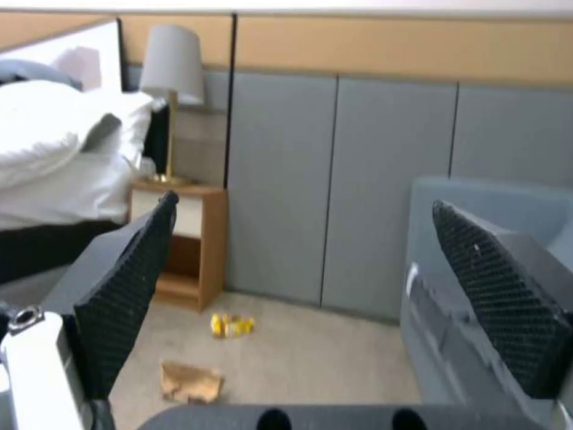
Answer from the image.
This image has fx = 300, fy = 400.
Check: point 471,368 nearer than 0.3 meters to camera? No.
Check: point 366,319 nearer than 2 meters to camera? Yes.
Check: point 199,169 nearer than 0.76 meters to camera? No.
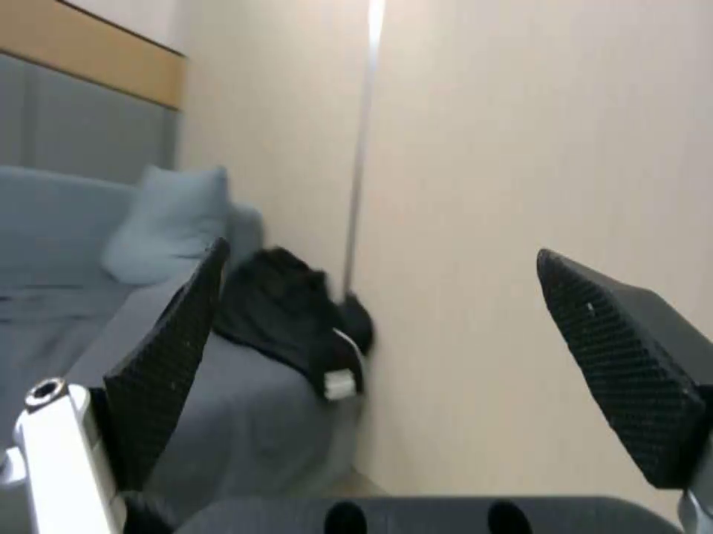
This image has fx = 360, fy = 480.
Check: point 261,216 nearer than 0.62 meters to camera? No.
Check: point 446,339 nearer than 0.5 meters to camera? No.
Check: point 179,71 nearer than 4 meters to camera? Yes.
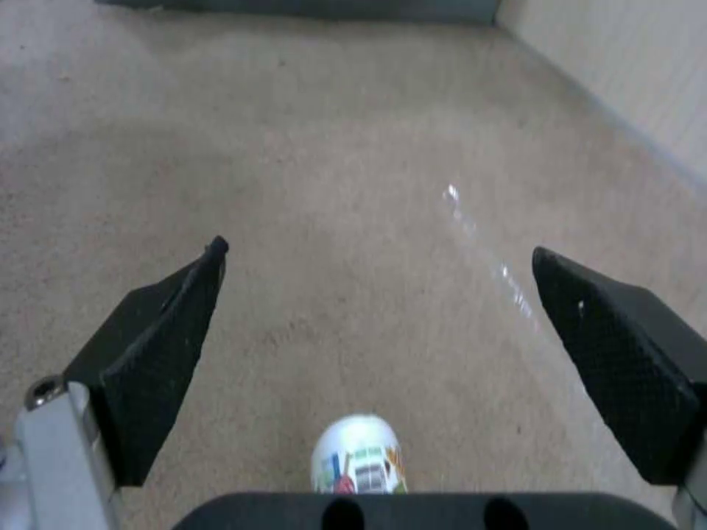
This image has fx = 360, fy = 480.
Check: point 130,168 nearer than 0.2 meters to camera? No.
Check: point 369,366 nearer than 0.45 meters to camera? Yes.
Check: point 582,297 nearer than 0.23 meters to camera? Yes.
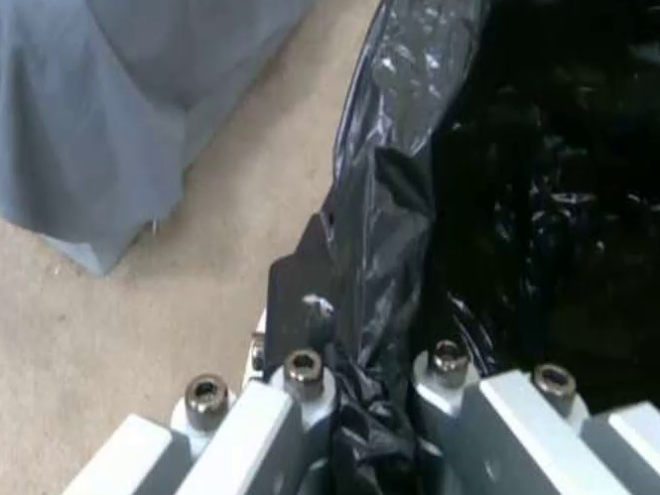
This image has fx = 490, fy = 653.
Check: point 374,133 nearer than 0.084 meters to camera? No.
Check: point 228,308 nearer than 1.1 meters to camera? Yes.
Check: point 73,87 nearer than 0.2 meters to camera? No.
